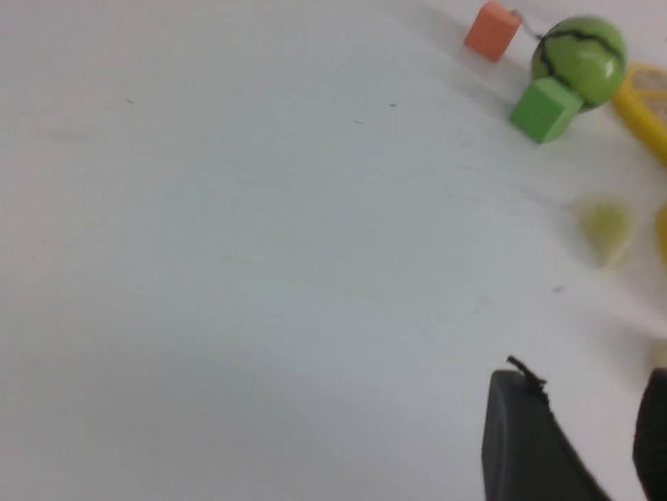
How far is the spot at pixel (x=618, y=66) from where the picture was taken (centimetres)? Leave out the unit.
50
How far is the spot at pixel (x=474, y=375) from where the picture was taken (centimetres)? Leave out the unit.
29
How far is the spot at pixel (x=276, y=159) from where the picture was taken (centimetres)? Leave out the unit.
35
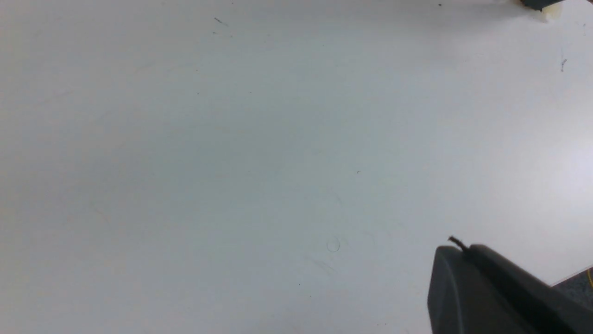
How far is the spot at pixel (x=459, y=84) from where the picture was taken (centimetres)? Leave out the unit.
39
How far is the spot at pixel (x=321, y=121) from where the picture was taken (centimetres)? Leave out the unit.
35
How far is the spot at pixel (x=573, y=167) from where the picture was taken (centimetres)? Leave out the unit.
39
